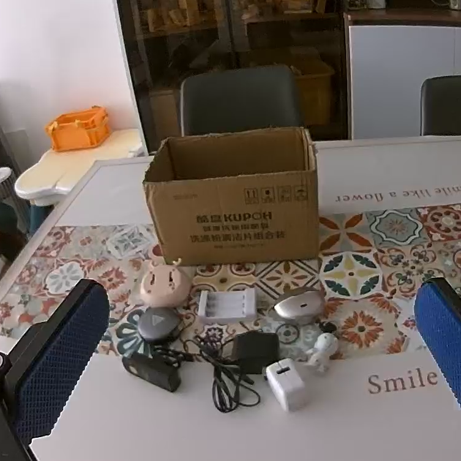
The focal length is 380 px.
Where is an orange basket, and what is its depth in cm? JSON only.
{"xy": [84, 128], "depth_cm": 164.8}
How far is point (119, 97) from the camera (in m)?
1.802
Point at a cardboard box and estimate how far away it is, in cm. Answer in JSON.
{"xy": [233, 197], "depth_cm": 49.0}
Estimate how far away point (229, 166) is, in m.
0.632
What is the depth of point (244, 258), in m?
0.547
